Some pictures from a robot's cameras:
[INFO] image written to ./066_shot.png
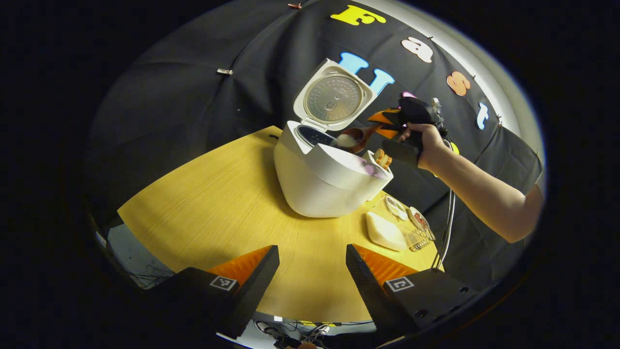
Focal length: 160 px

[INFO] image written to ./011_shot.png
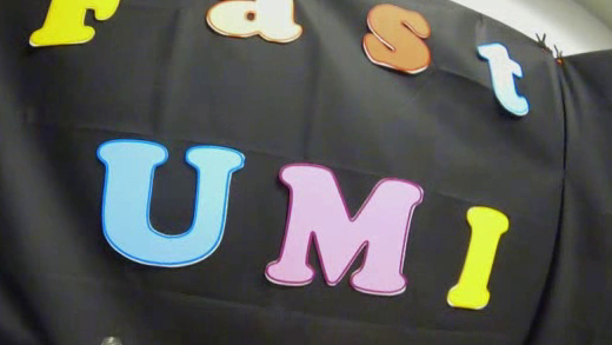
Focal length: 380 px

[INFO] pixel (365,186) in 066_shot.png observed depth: 0.303 m
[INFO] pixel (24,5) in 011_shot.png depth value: 0.741 m
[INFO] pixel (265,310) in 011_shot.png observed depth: 0.758 m
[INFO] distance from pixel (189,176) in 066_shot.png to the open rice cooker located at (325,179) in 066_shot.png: 0.286 m
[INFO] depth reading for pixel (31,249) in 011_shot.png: 0.635 m
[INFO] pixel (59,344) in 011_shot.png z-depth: 0.608 m
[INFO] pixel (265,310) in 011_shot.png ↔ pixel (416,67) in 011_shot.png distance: 0.763 m
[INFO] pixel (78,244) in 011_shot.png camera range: 0.692 m
